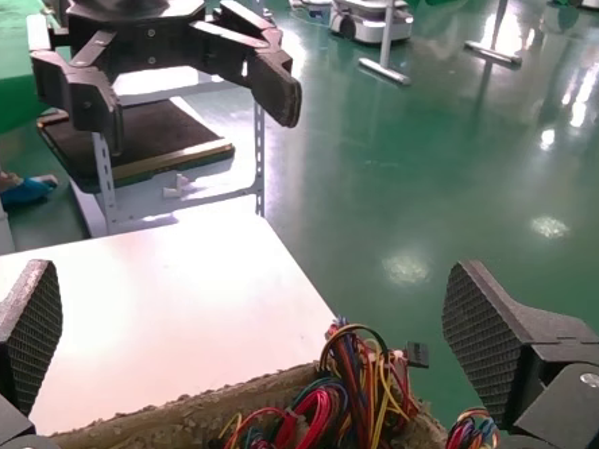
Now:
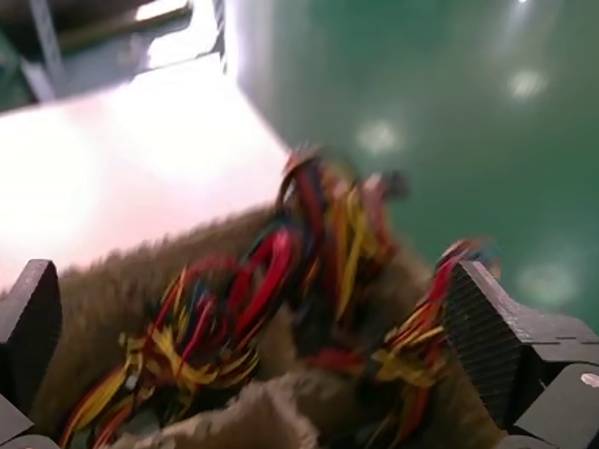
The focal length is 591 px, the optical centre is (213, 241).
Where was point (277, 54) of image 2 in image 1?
[308, 189]
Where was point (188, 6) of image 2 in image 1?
[230, 147]
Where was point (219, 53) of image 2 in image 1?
[257, 193]
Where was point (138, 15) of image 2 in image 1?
[185, 153]
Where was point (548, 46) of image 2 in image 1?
[567, 196]
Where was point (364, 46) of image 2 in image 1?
[391, 186]
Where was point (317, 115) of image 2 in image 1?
[345, 249]
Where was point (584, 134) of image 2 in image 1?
out of view
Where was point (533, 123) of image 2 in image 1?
[555, 269]
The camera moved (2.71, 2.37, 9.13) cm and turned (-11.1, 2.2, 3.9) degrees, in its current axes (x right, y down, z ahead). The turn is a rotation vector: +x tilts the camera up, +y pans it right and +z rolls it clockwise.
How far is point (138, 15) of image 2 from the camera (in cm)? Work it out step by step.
Same point in image 1: (185, 153)
Lens distortion: small
Without the rotation = (185, 153) rotated by (11.1, -2.2, -3.9) degrees = (150, 34)
Parallax in y = 34 - 15 = 19 px
Pixels from centre = 34 - 241 = -207 px
Depth = (focal length · move down - pixels from centre · move ahead) / parallax = (591 · 2.37 - (-207) · 9.13) / 19 = (1400.67 - (-1889.91)) / 19 = 3290.58 / 19 = 173.2 cm
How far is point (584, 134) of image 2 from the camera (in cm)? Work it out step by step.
Same point in image 1: out of view, so can't triangulate
Estimated depth ≈ 203.4 cm
